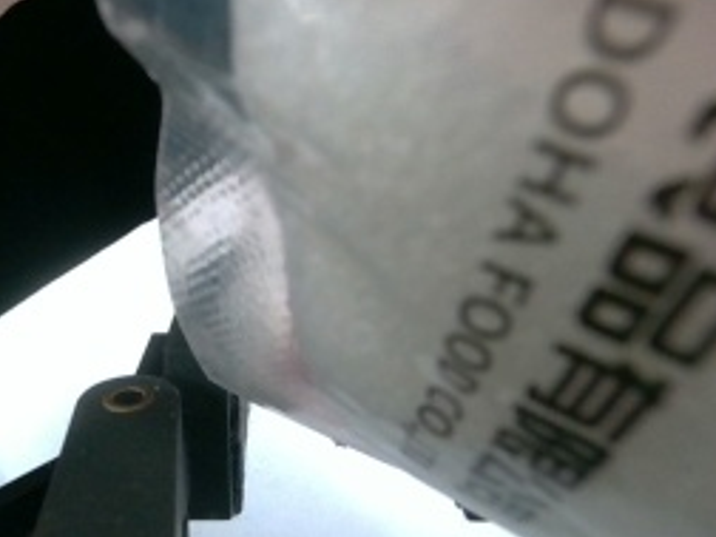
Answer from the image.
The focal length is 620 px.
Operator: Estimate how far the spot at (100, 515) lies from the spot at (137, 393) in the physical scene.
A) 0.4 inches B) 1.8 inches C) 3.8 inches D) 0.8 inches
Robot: D
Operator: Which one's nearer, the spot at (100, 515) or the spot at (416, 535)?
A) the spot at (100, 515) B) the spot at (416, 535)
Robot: A
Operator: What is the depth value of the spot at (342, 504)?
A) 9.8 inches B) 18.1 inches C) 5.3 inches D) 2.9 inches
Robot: A
